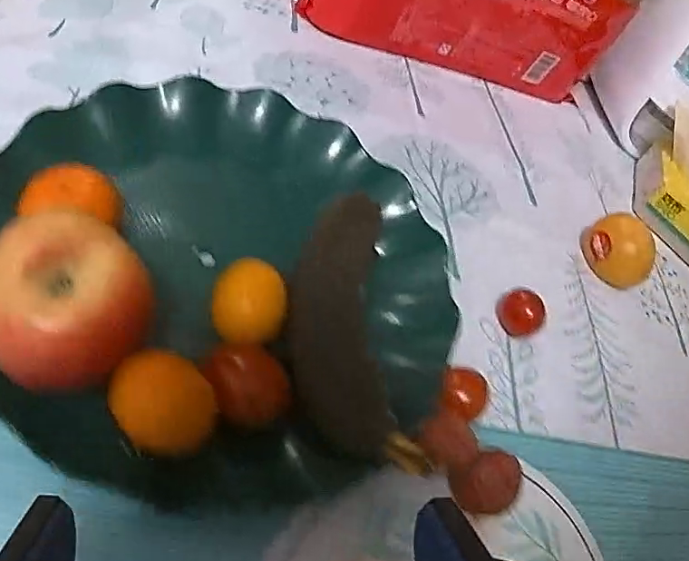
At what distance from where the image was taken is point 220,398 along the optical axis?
203 mm

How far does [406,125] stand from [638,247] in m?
0.188

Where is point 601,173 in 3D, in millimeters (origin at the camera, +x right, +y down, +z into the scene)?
(247, -106, 487)

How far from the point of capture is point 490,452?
0.771 ft

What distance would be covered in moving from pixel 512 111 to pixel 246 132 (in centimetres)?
28.3

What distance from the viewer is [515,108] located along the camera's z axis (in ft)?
1.609

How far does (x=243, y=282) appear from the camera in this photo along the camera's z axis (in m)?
0.226

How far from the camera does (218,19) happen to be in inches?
16.20

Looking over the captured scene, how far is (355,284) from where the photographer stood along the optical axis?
24.8 centimetres

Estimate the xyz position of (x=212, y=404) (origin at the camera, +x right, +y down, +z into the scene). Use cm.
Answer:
(-4.7, 4.4, 19.1)

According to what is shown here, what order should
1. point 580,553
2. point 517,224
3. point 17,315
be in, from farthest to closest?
1. point 517,224
2. point 580,553
3. point 17,315

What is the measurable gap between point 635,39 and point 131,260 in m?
0.558

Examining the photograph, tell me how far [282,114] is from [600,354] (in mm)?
250

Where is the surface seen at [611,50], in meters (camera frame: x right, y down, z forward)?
(0.309, -0.264, 0.542)

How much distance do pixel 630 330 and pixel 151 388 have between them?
336 mm

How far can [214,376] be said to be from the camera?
205mm

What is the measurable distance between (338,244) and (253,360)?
0.073 metres

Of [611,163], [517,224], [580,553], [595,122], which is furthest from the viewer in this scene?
[595,122]

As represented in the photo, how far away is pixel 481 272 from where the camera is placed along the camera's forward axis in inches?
13.28

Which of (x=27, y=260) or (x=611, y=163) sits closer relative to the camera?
(x=27, y=260)

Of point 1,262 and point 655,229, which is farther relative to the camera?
point 655,229

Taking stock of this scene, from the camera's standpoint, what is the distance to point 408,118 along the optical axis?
409 millimetres

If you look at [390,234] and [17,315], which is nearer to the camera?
[17,315]
